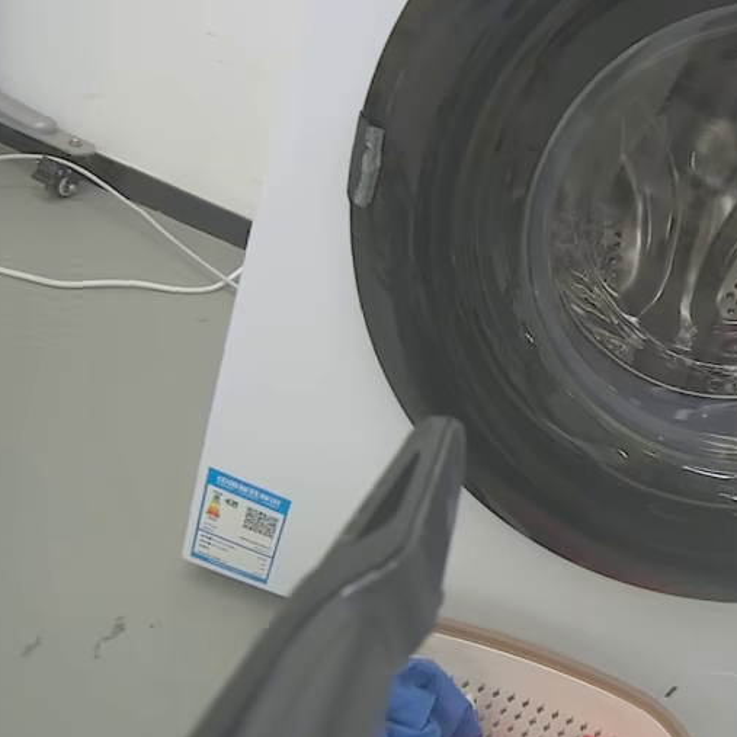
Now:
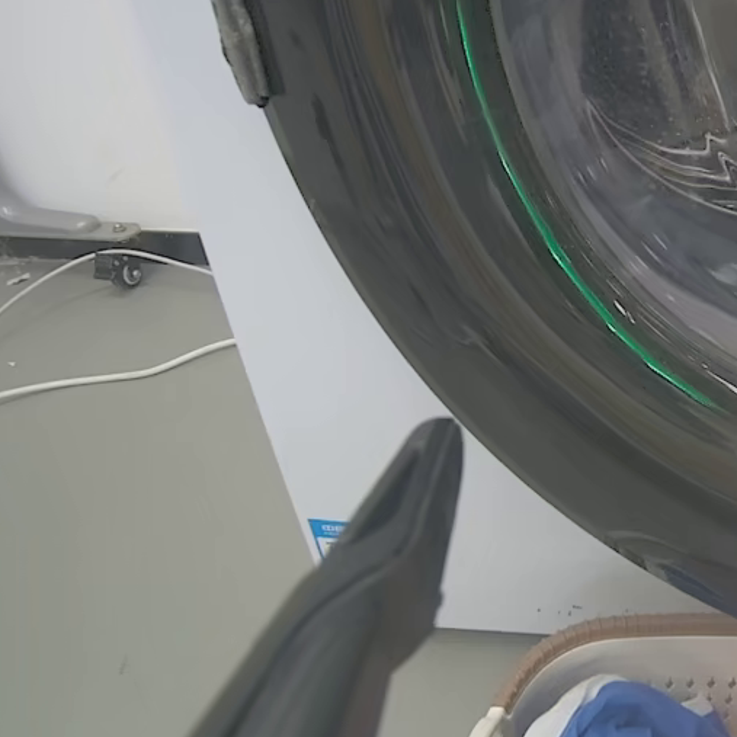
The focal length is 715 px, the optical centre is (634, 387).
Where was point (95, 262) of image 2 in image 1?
[39, 163]
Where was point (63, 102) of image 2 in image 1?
[78, 20]
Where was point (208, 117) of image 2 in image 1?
[304, 183]
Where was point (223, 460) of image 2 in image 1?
[108, 389]
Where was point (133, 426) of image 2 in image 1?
[29, 328]
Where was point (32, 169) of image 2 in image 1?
[16, 59]
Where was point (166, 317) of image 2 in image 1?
[86, 237]
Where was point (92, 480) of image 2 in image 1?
out of view
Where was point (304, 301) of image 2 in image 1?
[302, 315]
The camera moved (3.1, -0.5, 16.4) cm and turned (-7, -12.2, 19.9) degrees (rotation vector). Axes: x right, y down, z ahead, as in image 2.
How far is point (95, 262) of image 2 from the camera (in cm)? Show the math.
Match in image 1: (39, 163)
Lens distortion: too large to triangulate
Estimated depth: about 99.7 cm
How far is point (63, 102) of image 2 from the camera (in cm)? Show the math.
Match in image 1: (78, 20)
Lens distortion: too large to triangulate
Estimated depth: about 88.9 cm
